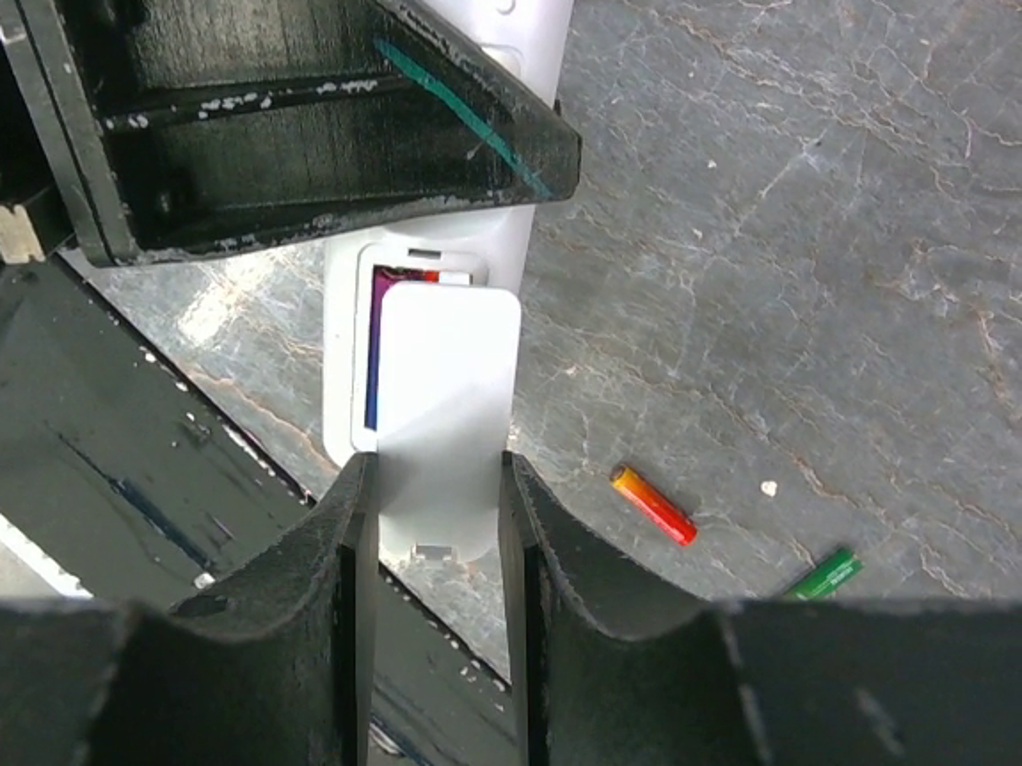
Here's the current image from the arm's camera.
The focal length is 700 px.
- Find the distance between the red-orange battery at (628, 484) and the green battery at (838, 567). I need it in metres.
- The distance is about 0.096 metres.
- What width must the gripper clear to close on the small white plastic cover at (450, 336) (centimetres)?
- Close to 2.6 centimetres.
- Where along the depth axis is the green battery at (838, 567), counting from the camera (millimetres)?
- Maybe 290 millimetres.
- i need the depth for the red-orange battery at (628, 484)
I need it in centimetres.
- It's about 29.0 centimetres away.
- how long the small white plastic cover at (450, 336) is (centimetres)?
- About 5.9 centimetres, I think.
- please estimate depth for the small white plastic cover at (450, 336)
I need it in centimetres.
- Its depth is about 13.7 centimetres.
